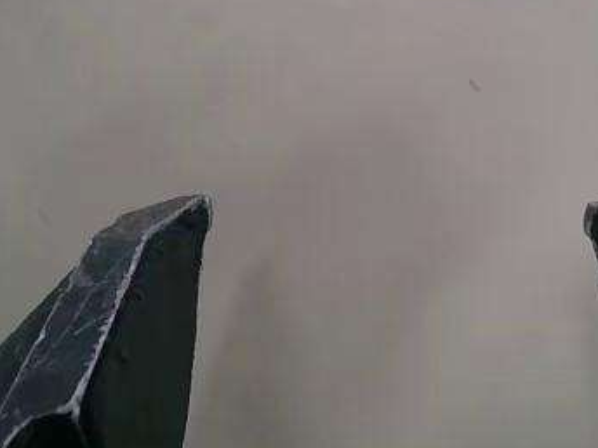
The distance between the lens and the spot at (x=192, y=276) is 9 cm.
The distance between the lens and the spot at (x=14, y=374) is 7 cm.
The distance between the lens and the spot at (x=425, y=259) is 12 cm.
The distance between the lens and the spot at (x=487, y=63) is 15 cm.
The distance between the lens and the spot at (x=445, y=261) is 12 cm.
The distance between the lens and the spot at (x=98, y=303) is 7 cm.
